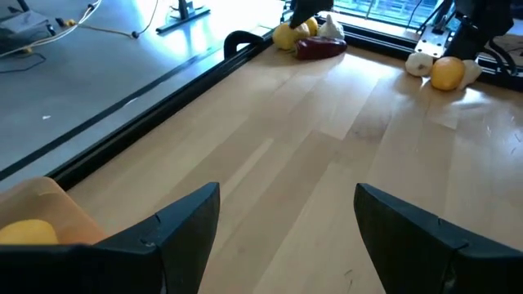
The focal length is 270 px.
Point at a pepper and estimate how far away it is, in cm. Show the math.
Location: (315, 47)
Edges: (321, 37), (321, 58)
Size in pixels = 58 - 37 = 21 px
True size ≈ 4.3 cm
Depth = focal length · true size / size in pixels = 270 · 4.3 / 21 = 55.3 cm
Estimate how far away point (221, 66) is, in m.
0.481
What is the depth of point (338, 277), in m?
0.250
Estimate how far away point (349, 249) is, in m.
0.269
